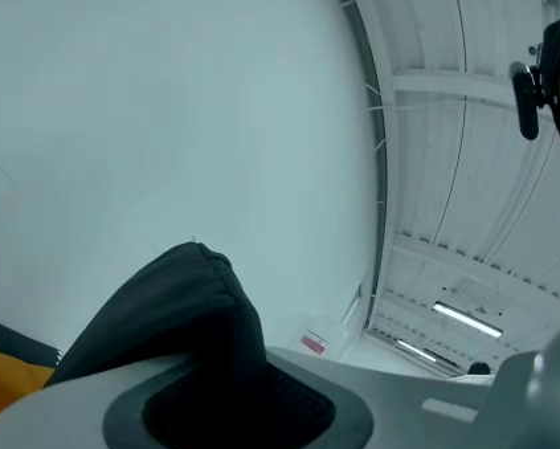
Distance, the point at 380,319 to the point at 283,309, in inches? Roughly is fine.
205 in
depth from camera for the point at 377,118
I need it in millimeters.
1576 mm
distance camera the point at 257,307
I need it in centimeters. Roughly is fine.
88 cm
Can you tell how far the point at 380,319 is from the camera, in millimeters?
5012 mm
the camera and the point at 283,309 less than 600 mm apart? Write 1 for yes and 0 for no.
0
